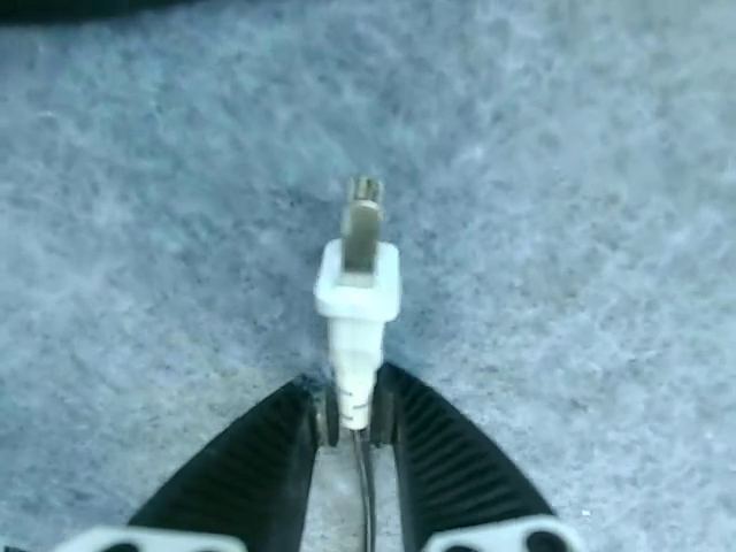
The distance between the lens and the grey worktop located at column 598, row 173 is 9.2 centimeters.
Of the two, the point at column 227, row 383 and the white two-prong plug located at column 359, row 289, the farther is the point at column 227, row 383.
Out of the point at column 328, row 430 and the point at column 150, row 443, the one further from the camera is the point at column 150, row 443.
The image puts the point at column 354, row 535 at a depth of 14.3 centimeters.
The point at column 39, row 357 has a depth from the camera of 12.1 centimeters.
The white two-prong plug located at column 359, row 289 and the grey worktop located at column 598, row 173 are 4.7 centimeters apart.
